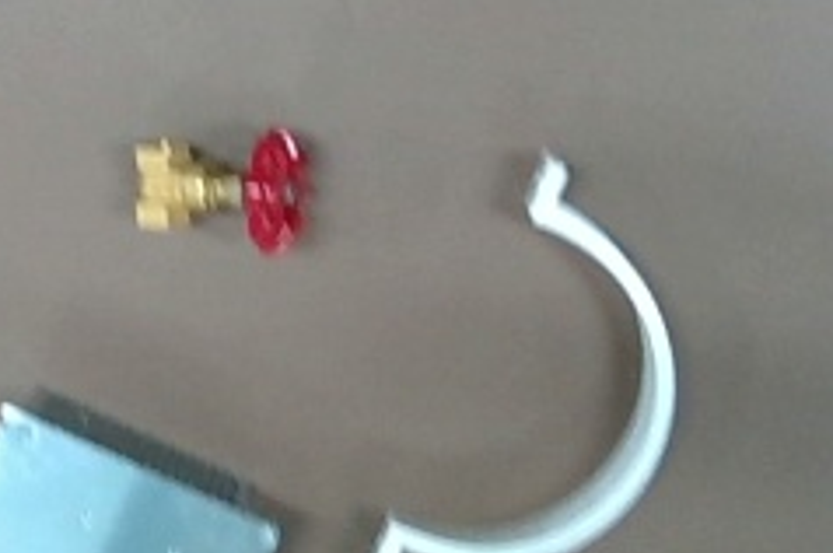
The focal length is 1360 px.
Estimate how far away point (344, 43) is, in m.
0.588
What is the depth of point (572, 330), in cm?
59.3
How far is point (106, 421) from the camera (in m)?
0.615
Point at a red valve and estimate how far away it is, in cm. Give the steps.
Location: (274, 183)
Edge pixels: (274, 127), (274, 253)
Size in the image = 253 - 127 = 126 px
Real size ≈ 5.2 cm
Distance = focal length × real size / size in the image = 1360 × 5.2 / 126 = 56.1 cm
